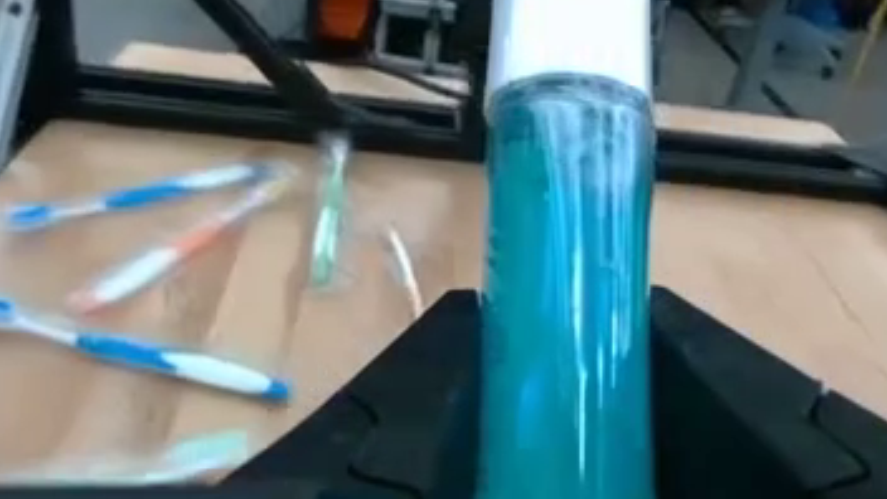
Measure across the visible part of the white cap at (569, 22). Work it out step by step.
Real size ≈ 2.1 cm
Opposite edges: (492, 22), (648, 22)
Size in pixels = 648 - 492 = 156 px
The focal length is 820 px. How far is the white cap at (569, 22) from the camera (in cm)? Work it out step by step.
Distance from the camera = focal length × real size / size in pixels = 820 × 2.1 / 156 = 11.0 cm
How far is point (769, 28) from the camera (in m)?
2.604
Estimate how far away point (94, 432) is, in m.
0.384
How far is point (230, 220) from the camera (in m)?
0.558
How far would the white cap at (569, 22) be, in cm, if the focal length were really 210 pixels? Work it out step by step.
Distance from the camera = focal length × real size / size in pixels = 210 × 2.1 / 156 = 2.8 cm
